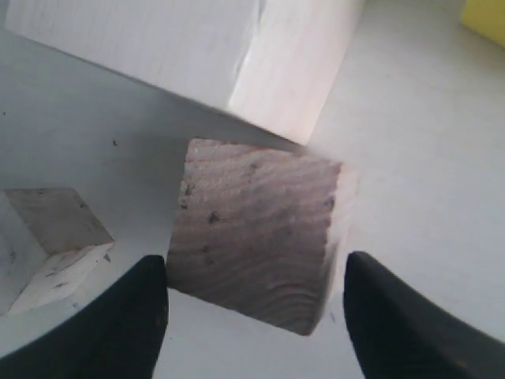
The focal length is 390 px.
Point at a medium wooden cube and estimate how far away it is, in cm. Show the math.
Pixel: (256, 238)
Opposite edges: (237, 311), (275, 150)
Span in the image = sqrt((275 - 237)^2 + (311 - 150)^2) = 165 px
Real span: about 4.9 cm
Distance from the camera = focal length * real span / span in the image = 390 * 4.9 / 165 = 11.6 cm
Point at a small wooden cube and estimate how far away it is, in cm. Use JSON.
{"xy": [51, 241], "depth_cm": 16.4}
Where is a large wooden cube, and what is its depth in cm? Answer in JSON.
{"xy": [198, 55], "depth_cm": 8.9}
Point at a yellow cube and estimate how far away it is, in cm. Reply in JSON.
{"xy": [485, 19], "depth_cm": 12.5}
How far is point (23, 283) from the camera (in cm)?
16.1
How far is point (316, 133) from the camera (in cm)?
15.9
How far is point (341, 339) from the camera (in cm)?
15.4
